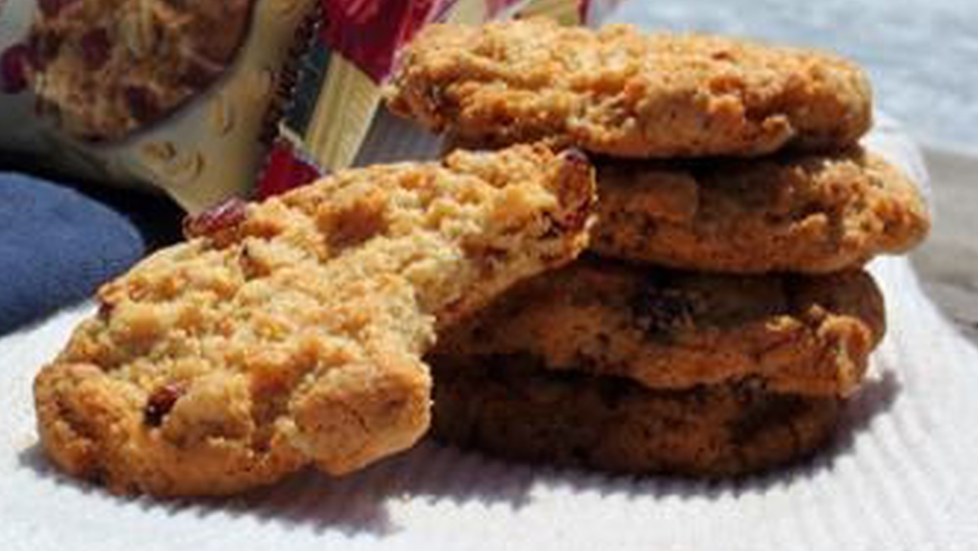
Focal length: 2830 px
From where the camera stands, is the spot at pixel (39, 304) or the spot at pixel (605, 178) closer?
the spot at pixel (605, 178)

How far does the camera sit from the spot at pixel (402, 243) in millimetres?
311 millimeters

Work out how far the single cookie leaning at (298, 325) is from the camera's viewpoint. (in millimetres)
303 millimeters

Give me the range from the camera to the stack of cookies at (673, 246). (in millimetres)
320 millimeters

From the camera, how far is the spot at pixel (684, 134) in millimetres?
316 millimeters

Next, the distance between the single cookie leaning at (298, 325) and the stack of cookies at (673, 246). (in millimetres)
47 millimeters

